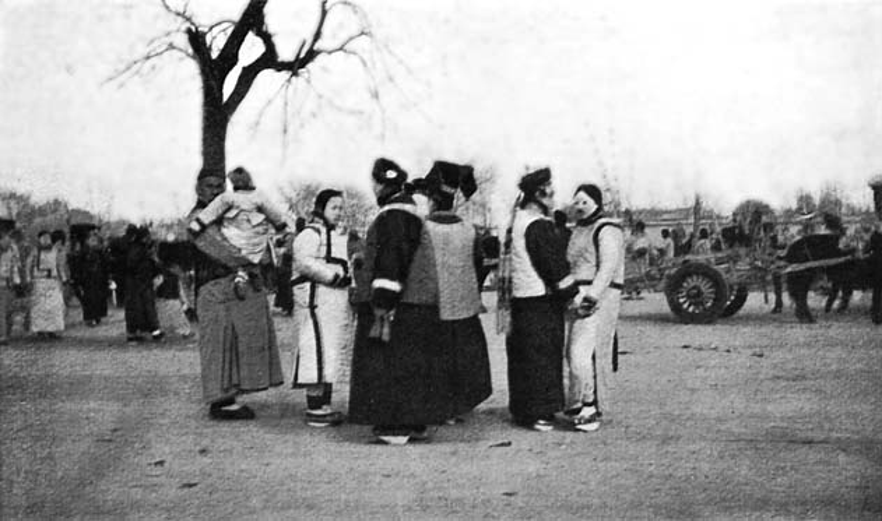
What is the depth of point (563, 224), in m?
10.34
